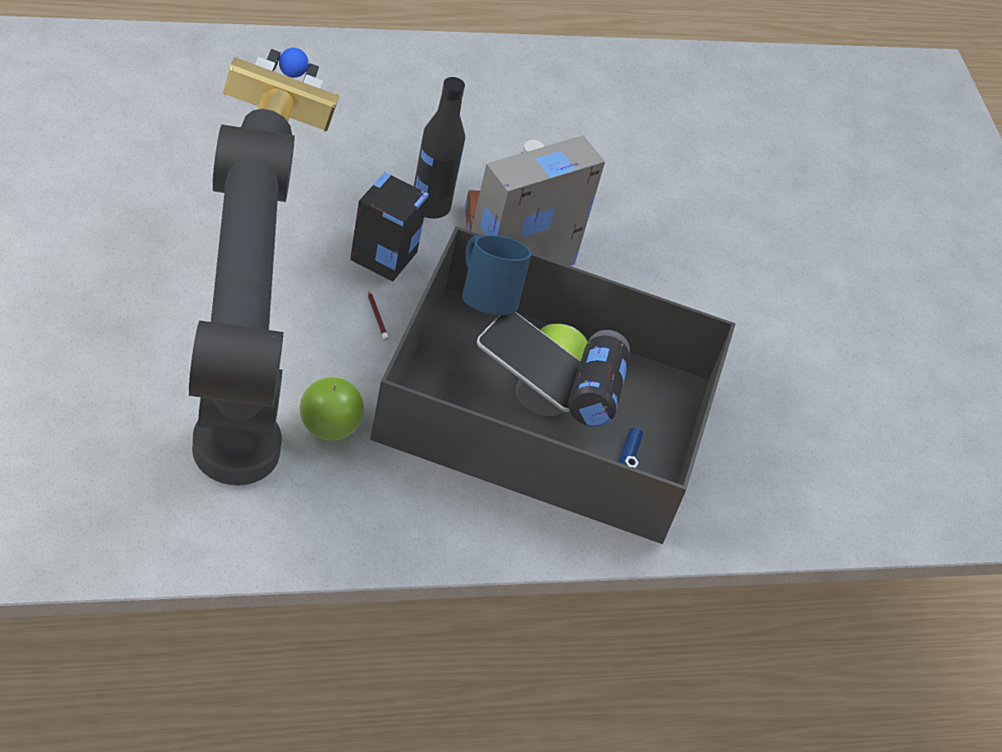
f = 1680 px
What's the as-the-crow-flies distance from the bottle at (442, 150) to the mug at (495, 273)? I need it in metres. Around 0.3 m
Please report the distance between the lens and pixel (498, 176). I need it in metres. Around 2.2 m
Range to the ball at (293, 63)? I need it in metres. Around 2.2 m
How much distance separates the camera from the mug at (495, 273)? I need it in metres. Around 2.2 m
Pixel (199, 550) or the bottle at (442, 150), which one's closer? Pixel (199, 550)
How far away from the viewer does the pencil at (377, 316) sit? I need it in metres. Around 2.3 m
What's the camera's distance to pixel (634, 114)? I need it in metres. Around 2.7 m
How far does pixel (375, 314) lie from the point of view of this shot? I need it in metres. Around 2.3 m
